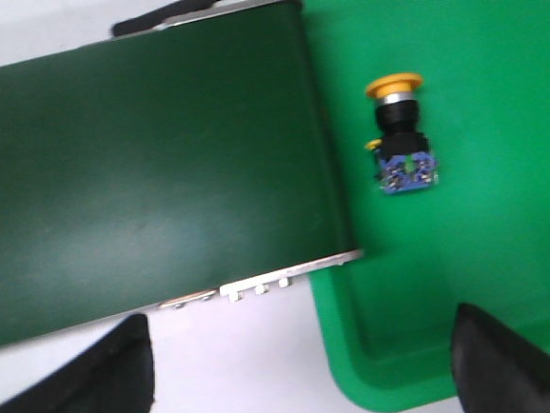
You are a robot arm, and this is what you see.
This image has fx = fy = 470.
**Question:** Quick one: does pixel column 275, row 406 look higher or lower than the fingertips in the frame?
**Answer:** Lower.

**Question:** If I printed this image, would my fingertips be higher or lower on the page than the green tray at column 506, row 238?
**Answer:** Lower.

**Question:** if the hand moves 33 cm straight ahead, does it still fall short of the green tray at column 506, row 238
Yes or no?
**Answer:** No.

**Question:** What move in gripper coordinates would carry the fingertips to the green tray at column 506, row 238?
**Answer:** 141 mm to the right, 59 mm down, 208 mm forward.

